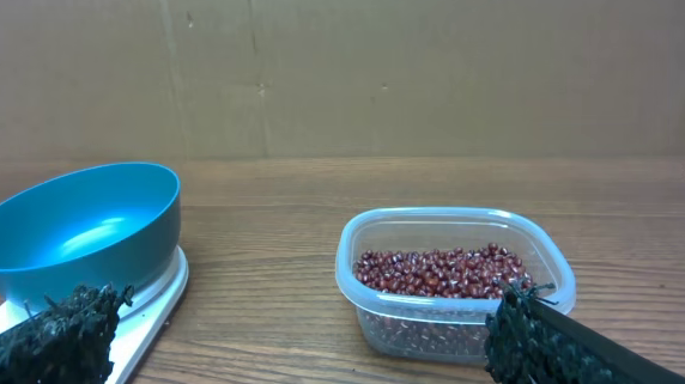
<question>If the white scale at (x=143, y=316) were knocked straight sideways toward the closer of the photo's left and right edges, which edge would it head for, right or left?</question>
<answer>left</answer>
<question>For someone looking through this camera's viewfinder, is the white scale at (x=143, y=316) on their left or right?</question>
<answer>left</answer>
